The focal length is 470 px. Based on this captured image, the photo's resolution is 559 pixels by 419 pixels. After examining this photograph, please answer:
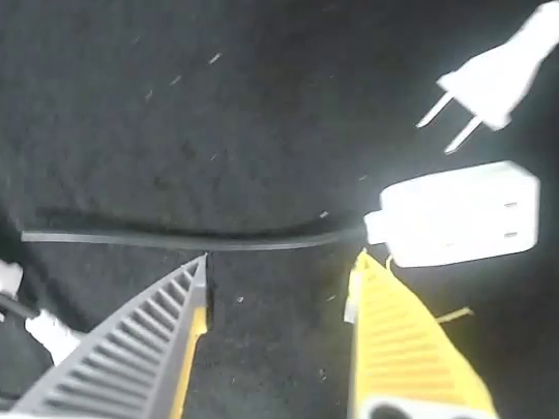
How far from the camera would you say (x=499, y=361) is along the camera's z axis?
0.217m

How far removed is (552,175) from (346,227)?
79 millimetres

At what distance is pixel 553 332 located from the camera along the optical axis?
0.694 feet

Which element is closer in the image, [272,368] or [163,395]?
[163,395]

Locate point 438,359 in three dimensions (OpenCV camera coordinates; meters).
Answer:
(0.029, 0.028, 0.089)

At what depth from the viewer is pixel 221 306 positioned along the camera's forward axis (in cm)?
19.9

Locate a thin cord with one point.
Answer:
(179, 239)

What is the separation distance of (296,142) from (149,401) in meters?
0.113

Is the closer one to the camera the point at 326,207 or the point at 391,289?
the point at 391,289

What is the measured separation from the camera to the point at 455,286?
0.201 m

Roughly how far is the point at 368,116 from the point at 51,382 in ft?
0.427

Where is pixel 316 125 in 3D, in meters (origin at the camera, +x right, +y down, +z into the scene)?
(0.013, -0.030, 0.170)

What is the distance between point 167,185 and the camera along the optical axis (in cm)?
17.5

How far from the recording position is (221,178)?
176 millimetres

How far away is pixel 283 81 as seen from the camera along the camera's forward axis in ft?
0.534

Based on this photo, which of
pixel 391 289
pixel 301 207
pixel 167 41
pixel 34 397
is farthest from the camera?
pixel 301 207

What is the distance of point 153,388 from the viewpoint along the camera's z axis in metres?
0.082

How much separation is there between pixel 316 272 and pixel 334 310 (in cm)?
2.1
